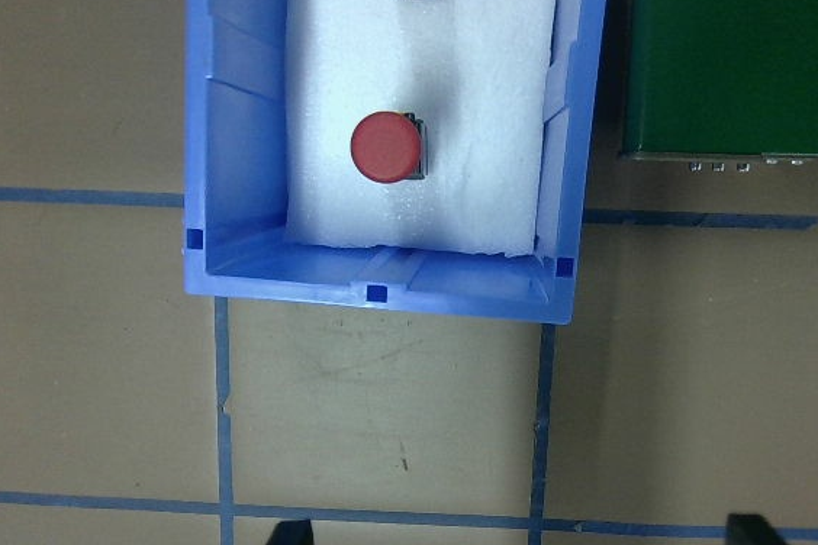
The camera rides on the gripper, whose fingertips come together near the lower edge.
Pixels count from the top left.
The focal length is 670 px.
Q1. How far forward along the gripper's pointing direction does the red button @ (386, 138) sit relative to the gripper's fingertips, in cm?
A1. The red button @ (386, 138): 21.0 centimetres.

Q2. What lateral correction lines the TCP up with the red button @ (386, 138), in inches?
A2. About 2.1 inches left.

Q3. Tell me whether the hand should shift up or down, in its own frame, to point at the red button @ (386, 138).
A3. Move the gripper up.

